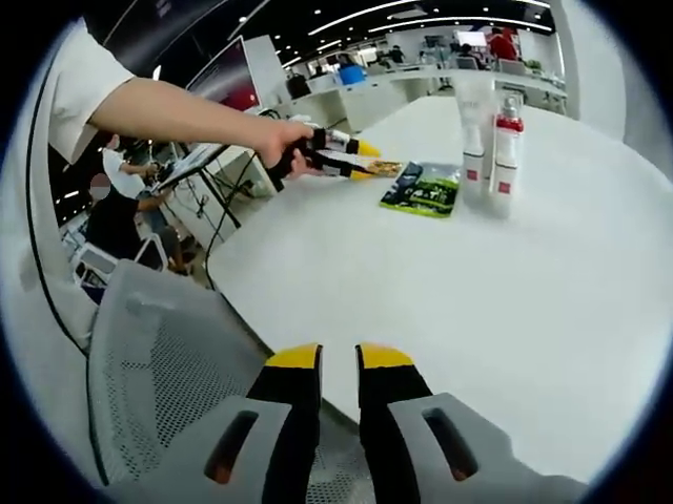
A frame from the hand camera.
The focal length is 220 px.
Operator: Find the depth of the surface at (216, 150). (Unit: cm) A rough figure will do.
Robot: Around 38 centimeters.
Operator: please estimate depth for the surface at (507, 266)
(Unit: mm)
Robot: Around 205 millimeters.
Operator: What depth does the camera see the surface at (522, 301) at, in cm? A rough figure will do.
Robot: Around 17 centimeters.
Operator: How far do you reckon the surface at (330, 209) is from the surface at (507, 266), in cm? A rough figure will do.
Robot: Around 29 centimeters.
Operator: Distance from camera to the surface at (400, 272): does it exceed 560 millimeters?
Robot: Nope.
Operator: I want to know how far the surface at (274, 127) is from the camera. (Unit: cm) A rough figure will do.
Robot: Around 31 centimeters.
